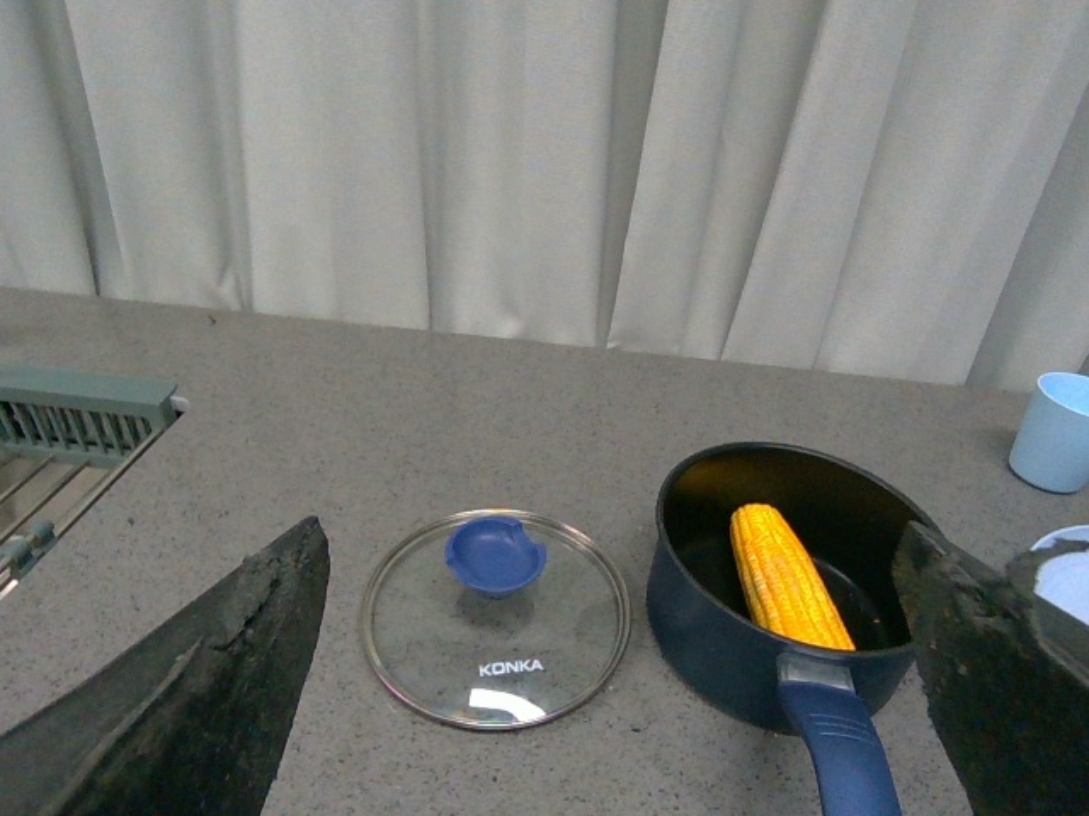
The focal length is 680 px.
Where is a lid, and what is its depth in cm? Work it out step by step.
Position in the image: (497, 621)
Edges: (361, 619), (628, 619)
Apparent size = 628 - 361 = 267 px
True size ≈ 16.5 cm
Distance = focal length · true size / apparent size = 680 · 16.5 / 267 = 42.0 cm
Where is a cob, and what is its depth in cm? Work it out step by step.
Position in the image: (788, 599)
Edges: (747, 603), (814, 570)
Apparent size = √((814 - 747)² + (603 - 570)²) = 75 px
True size ≈ 4.4 cm
Distance = focal length · true size / apparent size = 680 · 4.4 / 75 = 39.9 cm
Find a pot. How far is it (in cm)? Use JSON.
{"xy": [780, 684], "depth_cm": 31.7}
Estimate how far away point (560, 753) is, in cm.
35.4
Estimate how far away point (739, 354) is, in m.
0.73
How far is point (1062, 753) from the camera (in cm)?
7.0
